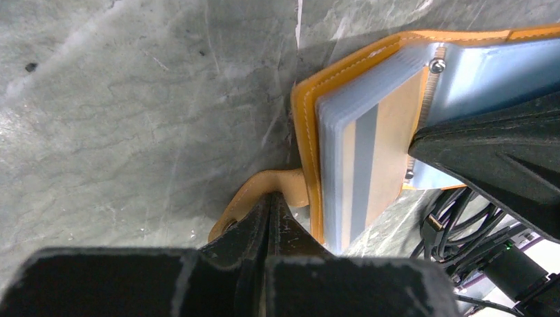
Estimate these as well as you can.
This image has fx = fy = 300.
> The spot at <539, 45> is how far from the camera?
~11.5 cm
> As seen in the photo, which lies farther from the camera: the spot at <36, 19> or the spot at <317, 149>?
the spot at <317, 149>
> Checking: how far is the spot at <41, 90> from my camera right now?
~8.3 cm
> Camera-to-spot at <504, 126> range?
~12.3 cm
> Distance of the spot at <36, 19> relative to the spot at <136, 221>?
~7.9 cm
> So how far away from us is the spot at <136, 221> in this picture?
~12.4 cm
